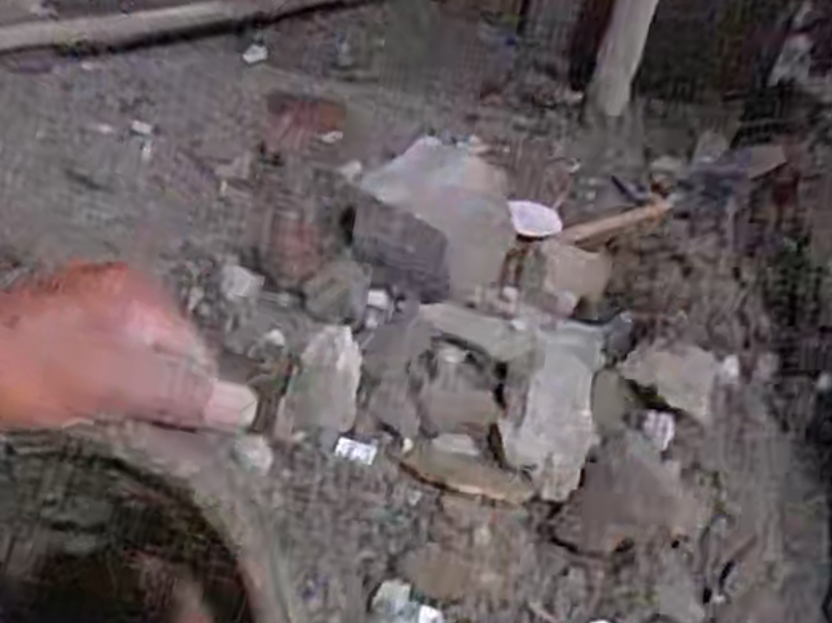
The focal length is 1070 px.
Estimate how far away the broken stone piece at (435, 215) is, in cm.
93.6
